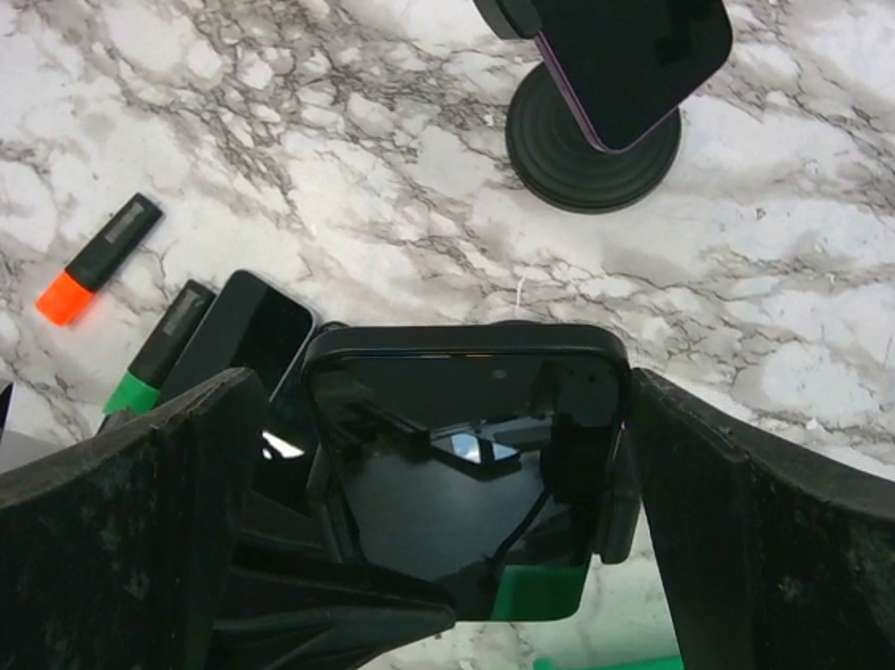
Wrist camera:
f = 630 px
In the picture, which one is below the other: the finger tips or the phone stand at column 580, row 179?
The finger tips appear below the phone stand at column 580, row 179 in the picture.

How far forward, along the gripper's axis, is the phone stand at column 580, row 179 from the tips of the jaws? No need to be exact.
The phone stand at column 580, row 179 is 0.23m ahead.

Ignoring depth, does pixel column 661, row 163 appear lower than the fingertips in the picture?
Nope.

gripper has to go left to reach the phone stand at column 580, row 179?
Nope.

